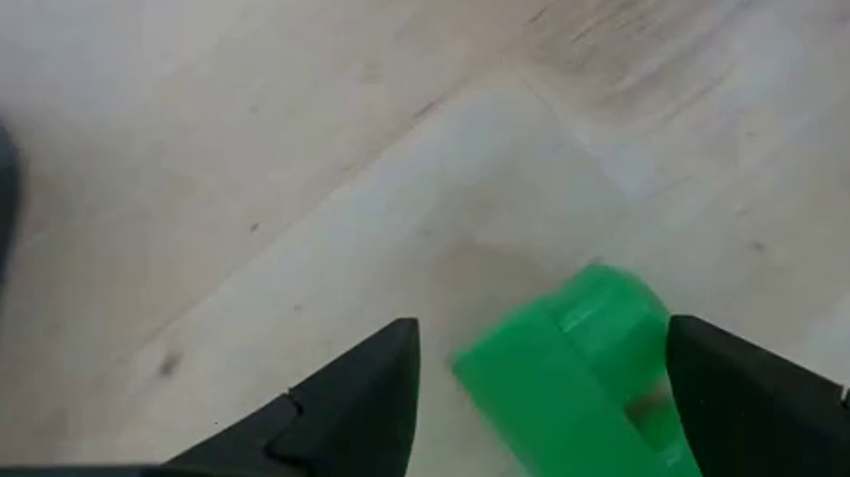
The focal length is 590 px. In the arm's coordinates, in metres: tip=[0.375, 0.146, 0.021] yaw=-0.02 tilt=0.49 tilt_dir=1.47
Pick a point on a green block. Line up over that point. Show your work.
Green block: at (582, 410)
Going straight down, the gripper lands at: (535, 335)
Error right in the picture ≈ 0.008 m
Error up in the picture ≈ -0.014 m
Picture right, in the arm's axes = (cos(yaw), sin(yaw)) = (cos(-0.02), sin(-0.02)) = (1.000, -0.020)
Picture up, in the arm's axes = (-sin(yaw), cos(yaw)) = (0.020, 1.000)
Move = error right · picture right + error up · picture up = 0.008 · (1.000, -0.020) + (-0.014) · (0.020, 1.000) = (0.008, -0.014) m
New position = tip + move = (0.375, 0.146) + (0.008, -0.014) = (0.383, 0.132) m
Length of the move = √(0.008² + (-0.014)²) = 0.016 m
Lined up to begin with (within 0.02 m)? 0.016 < 0.02, so yes
